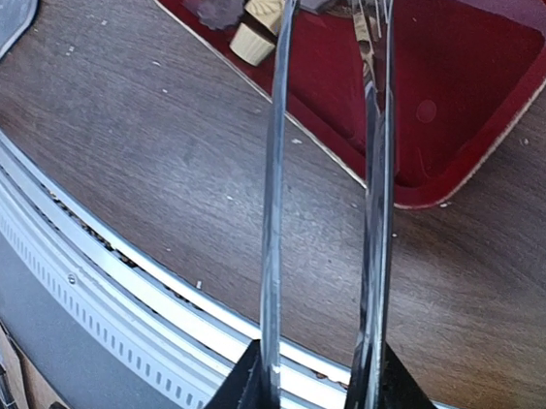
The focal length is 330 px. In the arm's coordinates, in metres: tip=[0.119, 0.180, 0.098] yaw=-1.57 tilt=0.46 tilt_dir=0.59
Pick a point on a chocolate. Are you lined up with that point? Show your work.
Chocolate: at (221, 9)
Spot straight below the gripper: (360, 266)
Error right in the image ≈ -0.072 m
Error up in the image ≈ 0.150 m
Image right, in the arm's axes = (cos(yaw), sin(yaw)) = (cos(-1.57), sin(-1.57)) = (0.001, -1.000)
Image up, in the arm's axes = (-sin(yaw), cos(yaw)) = (1.000, 0.001)
Move = error right × image right + error up × image up = -0.072 × (0.001, -1.000) + 0.150 × (1.000, 0.001) = (0.150, 0.072) m
Target = tip + move = (0.119, 0.180) + (0.150, 0.072) = (0.269, 0.252) m
Length of the move = √(0.150² + 0.072²) = 0.166 m
Lined up (within 0.02 m)? 0.166 ≥ 0.02, so no
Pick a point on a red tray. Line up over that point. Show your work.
Red tray: at (490, 16)
Spot straight below the gripper: (360, 266)
Error right in the image ≈ 0.078 m
Error up in the image ≈ 0.139 m
Image right, in the arm's axes = (cos(yaw), sin(yaw)) = (cos(-1.57), sin(-1.57)) = (0.001, -1.000)
Image up, in the arm's axes = (-sin(yaw), cos(yaw)) = (1.000, 0.001)
Move = error right × image right + error up × image up = 0.078 × (0.001, -1.000) + 0.139 × (1.000, 0.001) = (0.139, -0.078) m
Target = tip + move = (0.119, 0.180) + (0.139, -0.078) = (0.258, 0.102) m
Length of the move = √(0.139² + (-0.078)²) = 0.159 m
Lined up to begin with (within 0.02 m)? 0.159 ≥ 0.02, so no
